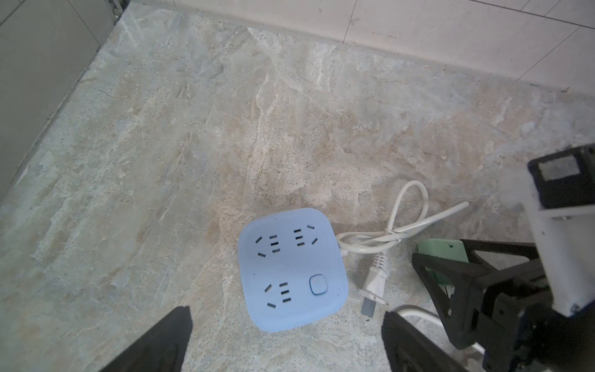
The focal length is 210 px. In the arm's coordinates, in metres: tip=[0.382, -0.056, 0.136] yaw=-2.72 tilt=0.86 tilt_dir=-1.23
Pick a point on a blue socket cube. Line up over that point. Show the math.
Blue socket cube: at (291, 267)
Going straight down, the gripper lands at: (274, 304)
Gap right in the picture: about 0.015 m
Gap up in the picture: about 0.029 m
Picture right, in the arm's axes = (cos(yaw), sin(yaw)) = (cos(-2.72), sin(-2.72)) = (-0.912, -0.409)
Picture up, in the arm's axes = (-sin(yaw), cos(yaw)) = (0.409, -0.912)
Move = gap right * picture right + gap up * picture up = 0.015 * (-0.912, -0.409) + 0.029 * (0.409, -0.912) = (-0.002, -0.033) m
Goal = tip + move = (0.382, -0.056) + (-0.002, -0.033) = (0.380, -0.089) m
Length of the move = sqrt((-0.002)^2 + (-0.033)^2) = 0.033 m
Already lined up (within 0.02 m)? 0.033 >= 0.02, so no
